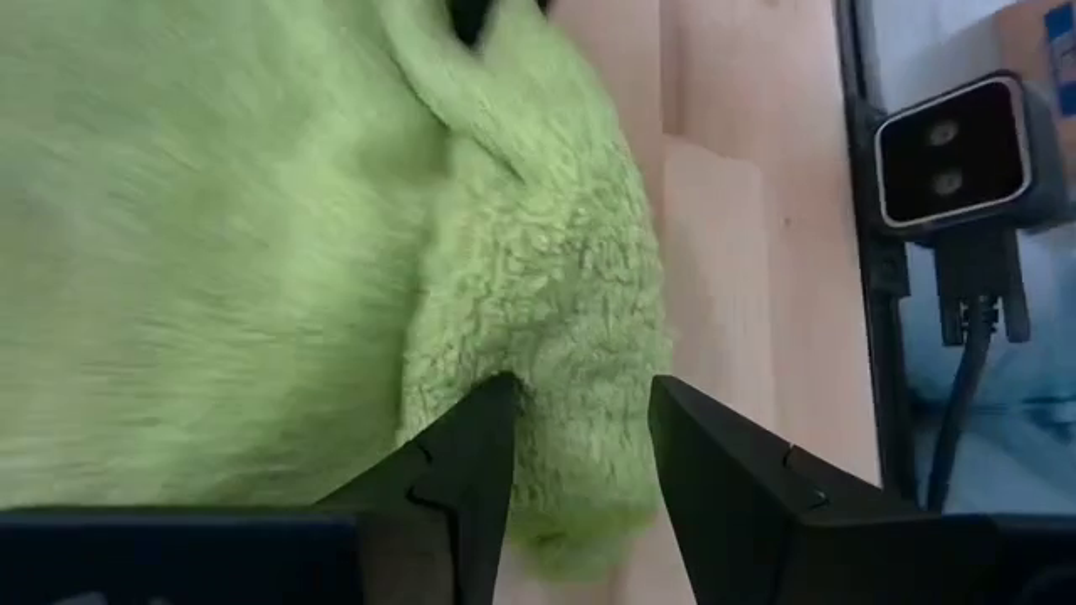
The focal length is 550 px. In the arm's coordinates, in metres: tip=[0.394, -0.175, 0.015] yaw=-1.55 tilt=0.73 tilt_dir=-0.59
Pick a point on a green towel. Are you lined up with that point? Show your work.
Green towel: pixel (564, 320)
Where the gripper would land if lowered vertically: (592, 402)
Error right in the image: about -0.010 m
Error up in the image: about 0.015 m
Image right, in the arm's axes = (cos(yaw), sin(yaw)) = (cos(-1.55), sin(-1.55)) = (0.021, -1.000)
Image up, in the arm's axes = (-sin(yaw), cos(yaw)) = (1.000, 0.021)
Move = error right * image right + error up * image up = -0.010 * (0.021, -1.000) + 0.015 * (1.000, 0.021) = (0.015, 0.010) m
Target = tip + move = (0.394, -0.175) + (0.015, 0.010) = (0.409, -0.165) m
Distance to move = sqrt(0.015^2 + 0.010^2) = 0.018 m
Lined up (within 0.02 m)? 0.018 < 0.02, so yes
